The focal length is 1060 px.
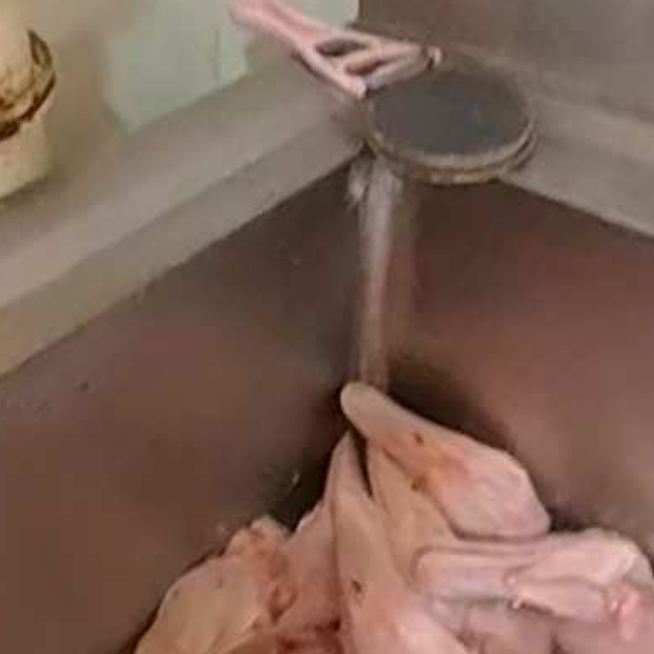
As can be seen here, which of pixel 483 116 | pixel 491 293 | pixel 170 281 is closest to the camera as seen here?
pixel 170 281

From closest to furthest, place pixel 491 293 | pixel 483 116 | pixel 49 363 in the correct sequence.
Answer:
pixel 49 363
pixel 483 116
pixel 491 293

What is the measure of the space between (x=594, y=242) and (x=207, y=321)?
0.221 metres

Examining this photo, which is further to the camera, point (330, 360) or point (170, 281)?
point (330, 360)

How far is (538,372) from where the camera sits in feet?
1.983

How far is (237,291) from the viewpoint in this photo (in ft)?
1.675

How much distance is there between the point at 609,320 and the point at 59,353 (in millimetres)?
313

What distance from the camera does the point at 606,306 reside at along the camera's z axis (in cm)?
58.6

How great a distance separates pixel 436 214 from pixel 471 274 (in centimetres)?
4.0

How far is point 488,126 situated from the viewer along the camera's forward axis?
21.06 inches

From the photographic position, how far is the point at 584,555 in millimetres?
555

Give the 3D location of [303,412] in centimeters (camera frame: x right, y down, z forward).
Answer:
(-1.3, 4.9, 60.1)

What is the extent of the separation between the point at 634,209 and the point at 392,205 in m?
0.133

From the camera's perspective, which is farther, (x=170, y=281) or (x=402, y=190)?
(x=402, y=190)

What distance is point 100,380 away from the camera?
1.450 ft

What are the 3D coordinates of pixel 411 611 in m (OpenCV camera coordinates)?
(0.041, 0.139, 0.513)

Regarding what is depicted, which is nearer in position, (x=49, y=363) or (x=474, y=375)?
(x=49, y=363)

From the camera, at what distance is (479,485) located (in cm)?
58.8

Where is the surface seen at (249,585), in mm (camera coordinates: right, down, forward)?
(-40, 133, 538)

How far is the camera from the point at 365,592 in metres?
0.511

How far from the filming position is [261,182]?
1.690ft

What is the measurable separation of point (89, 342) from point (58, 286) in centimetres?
3.0

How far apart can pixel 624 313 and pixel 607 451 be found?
7.9 centimetres
